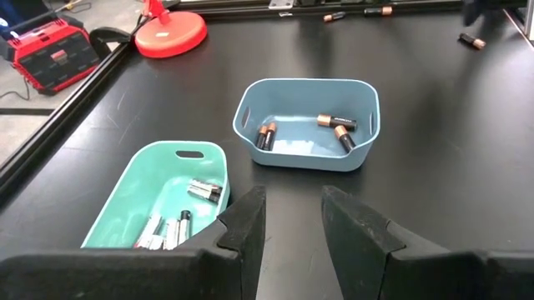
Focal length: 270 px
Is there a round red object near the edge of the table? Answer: Yes, there is a round red object near the table's edge at the upper left.
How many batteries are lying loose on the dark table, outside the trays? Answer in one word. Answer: Three
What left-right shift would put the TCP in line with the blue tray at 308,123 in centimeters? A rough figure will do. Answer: 4 cm right, approximately.
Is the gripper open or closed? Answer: The gripper is open.
